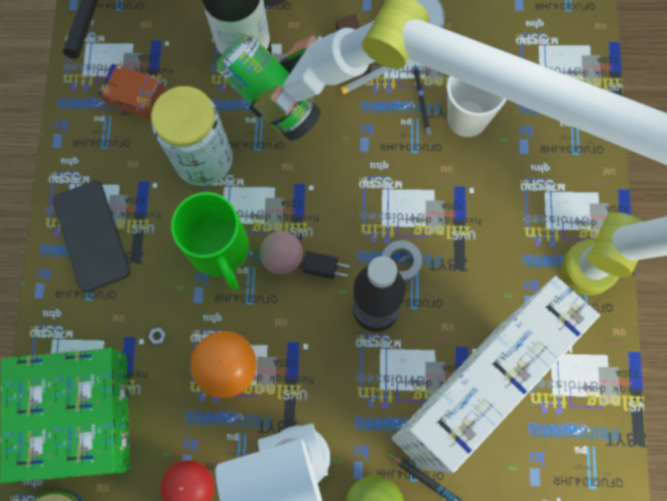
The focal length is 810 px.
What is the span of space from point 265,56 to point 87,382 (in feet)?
1.51

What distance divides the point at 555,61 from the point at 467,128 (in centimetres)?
18.1

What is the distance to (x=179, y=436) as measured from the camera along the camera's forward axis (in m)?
1.04

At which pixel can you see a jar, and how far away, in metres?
(192, 135), 0.974 metres

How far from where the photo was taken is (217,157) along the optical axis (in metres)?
1.05

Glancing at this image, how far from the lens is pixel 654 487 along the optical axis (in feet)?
5.33

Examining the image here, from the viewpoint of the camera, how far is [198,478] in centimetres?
96.9

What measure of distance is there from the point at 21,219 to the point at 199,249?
0.87 metres

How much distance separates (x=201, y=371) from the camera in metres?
0.99

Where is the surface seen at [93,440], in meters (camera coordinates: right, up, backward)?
(-0.289, -0.229, -0.963)

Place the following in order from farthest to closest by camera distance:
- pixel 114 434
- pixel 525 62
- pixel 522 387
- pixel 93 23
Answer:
pixel 93 23 > pixel 114 434 > pixel 525 62 > pixel 522 387

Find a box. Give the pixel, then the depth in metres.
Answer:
[131, 90], 1.122 metres

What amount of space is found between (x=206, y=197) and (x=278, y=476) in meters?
0.54

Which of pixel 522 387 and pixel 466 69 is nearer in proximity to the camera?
pixel 522 387

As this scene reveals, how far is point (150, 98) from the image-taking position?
3.670 ft

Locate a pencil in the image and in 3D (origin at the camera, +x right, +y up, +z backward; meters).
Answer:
(364, 80), at (0.044, 0.240, -1.145)

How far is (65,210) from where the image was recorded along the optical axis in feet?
3.63

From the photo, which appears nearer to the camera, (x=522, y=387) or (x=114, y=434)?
(x=522, y=387)

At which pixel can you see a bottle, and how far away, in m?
[378,294], 0.896 m

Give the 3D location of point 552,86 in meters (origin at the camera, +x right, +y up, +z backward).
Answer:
(0.203, 0.152, -0.760)

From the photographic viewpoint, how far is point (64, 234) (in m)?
1.10
